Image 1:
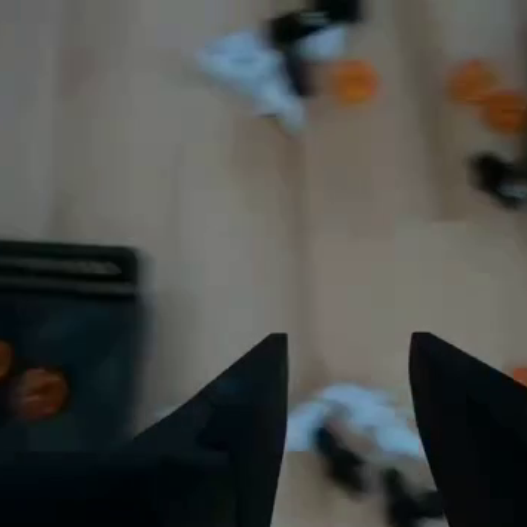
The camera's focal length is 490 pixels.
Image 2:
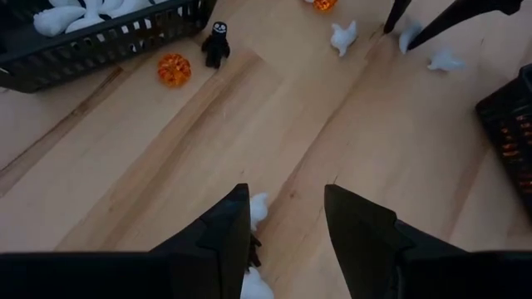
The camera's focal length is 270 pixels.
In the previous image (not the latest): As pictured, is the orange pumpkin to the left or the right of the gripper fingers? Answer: right
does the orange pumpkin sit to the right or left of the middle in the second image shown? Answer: left
